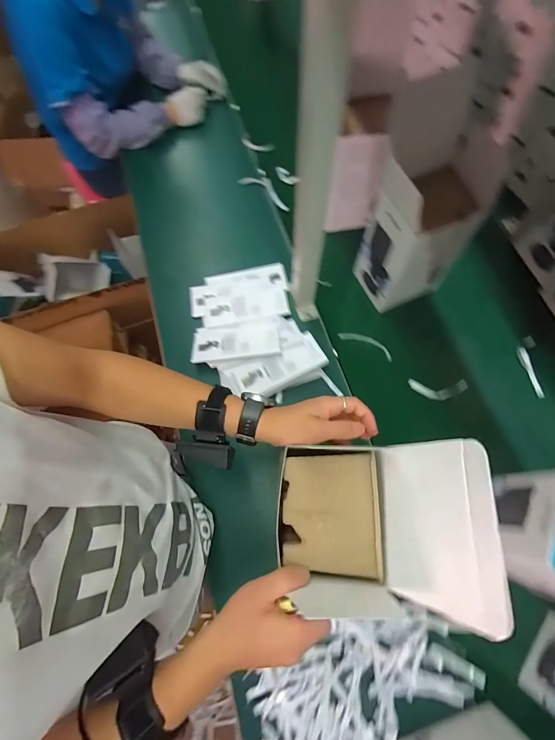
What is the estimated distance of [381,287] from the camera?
0.693 meters

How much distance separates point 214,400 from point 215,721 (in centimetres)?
129.6

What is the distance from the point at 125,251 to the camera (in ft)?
3.691

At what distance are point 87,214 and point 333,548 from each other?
1245 millimetres

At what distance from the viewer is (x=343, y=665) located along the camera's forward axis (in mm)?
508

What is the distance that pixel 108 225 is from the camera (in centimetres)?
110.9

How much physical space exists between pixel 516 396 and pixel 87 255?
154.2 centimetres

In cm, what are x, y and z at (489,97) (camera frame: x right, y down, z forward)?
(49.8, -64.0, 78.2)

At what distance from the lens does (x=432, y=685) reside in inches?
19.73

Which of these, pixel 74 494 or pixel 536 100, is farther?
pixel 536 100

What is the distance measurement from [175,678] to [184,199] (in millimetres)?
1111

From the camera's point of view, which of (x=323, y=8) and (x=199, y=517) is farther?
(x=199, y=517)

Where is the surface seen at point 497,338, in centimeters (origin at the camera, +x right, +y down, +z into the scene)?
(69.8, -9.9, 105.8)

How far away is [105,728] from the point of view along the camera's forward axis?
306 mm

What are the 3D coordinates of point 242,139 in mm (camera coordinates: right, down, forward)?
(-100, -649, 939)

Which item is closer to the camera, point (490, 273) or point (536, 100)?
point (536, 100)

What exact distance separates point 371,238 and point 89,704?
0.761 meters

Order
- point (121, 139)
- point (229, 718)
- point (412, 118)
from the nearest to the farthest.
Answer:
1. point (412, 118)
2. point (121, 139)
3. point (229, 718)

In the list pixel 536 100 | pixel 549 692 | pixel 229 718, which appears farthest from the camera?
pixel 229 718

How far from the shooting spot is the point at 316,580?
1.224 ft

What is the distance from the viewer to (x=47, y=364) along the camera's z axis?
320 mm

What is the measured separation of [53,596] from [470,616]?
0.330 metres

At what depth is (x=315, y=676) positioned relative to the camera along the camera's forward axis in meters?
0.506
